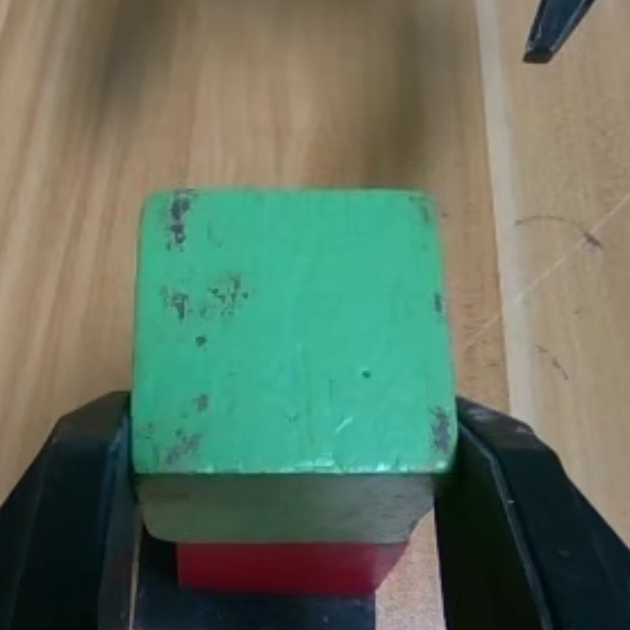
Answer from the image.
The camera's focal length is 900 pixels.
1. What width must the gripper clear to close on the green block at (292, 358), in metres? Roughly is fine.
I'd estimate 0.04 m.
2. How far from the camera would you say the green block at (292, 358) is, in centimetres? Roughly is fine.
It's about 11 cm away.
